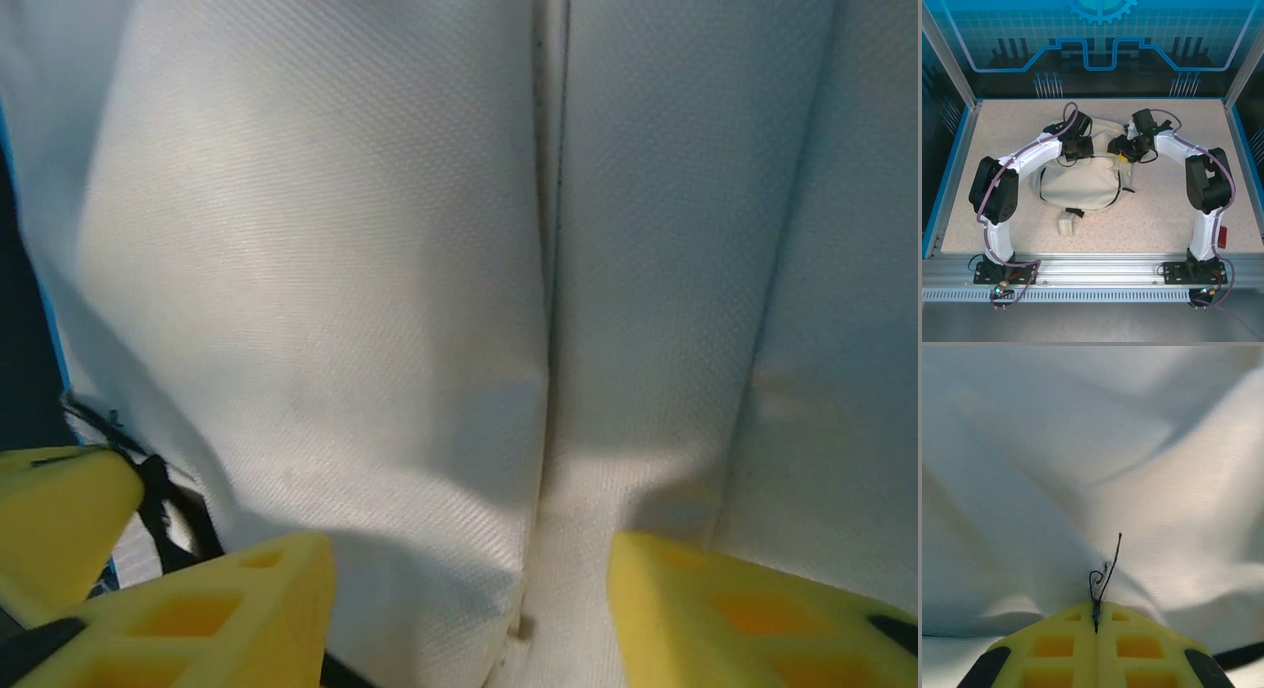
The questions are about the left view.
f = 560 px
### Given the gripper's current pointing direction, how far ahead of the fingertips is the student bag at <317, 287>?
2.5 cm

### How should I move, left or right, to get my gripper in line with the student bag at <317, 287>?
left

